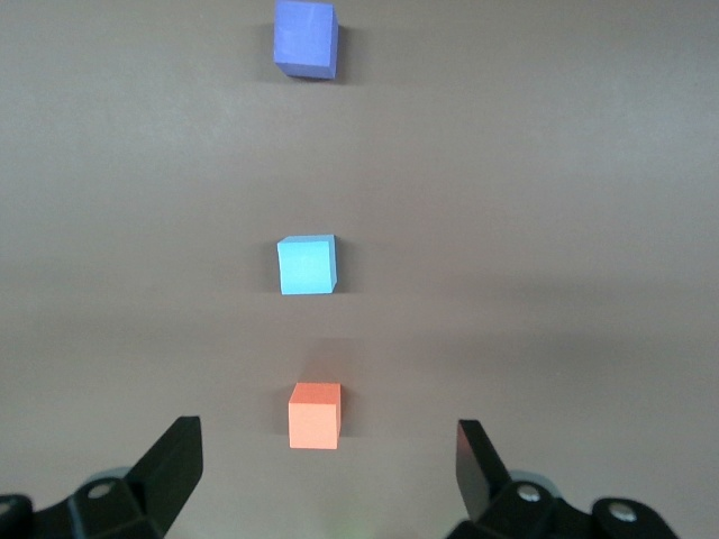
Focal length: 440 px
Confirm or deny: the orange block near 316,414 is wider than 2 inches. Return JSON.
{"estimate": true}

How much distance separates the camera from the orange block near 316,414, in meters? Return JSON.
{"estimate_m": 0.544}

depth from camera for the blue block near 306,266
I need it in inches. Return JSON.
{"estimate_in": 19.4}

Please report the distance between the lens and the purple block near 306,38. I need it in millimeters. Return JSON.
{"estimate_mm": 448}

